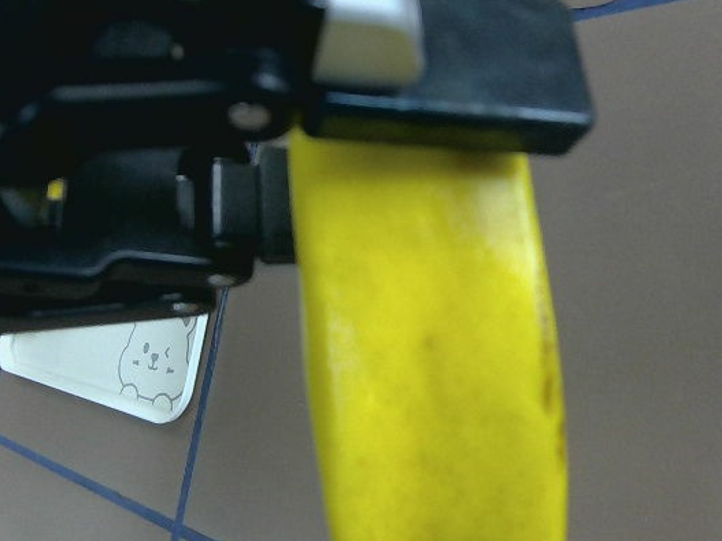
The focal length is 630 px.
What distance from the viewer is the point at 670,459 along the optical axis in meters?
0.31

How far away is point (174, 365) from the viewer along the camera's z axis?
1.873 feet

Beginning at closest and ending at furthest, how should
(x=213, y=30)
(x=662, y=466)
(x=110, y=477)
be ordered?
1. (x=213, y=30)
2. (x=662, y=466)
3. (x=110, y=477)

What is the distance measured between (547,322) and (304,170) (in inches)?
1.62

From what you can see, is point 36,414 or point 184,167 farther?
point 36,414

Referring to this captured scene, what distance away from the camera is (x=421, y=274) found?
0.290ft

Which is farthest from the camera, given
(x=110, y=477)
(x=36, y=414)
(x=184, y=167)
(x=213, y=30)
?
(x=36, y=414)

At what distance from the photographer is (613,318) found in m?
0.34

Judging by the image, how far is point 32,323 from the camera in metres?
0.12

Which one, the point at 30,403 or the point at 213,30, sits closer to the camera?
the point at 213,30

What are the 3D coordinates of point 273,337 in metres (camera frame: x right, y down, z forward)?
(-0.069, 0.053, 0.504)

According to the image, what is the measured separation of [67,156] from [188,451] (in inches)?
19.56

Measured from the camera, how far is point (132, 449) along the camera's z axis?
0.58 m

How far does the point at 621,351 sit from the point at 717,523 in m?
0.09

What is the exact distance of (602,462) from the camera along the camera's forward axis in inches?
13.06

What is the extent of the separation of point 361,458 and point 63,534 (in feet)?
2.16

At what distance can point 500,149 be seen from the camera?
0.279ft

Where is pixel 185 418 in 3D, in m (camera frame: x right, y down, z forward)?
(-0.150, 0.127, 0.548)

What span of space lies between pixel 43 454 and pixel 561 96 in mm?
732

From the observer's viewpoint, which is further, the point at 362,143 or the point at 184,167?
the point at 184,167

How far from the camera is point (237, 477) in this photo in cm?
49.5

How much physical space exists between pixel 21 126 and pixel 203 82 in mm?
23

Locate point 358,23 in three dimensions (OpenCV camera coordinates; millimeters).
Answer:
(0, -28, 71)
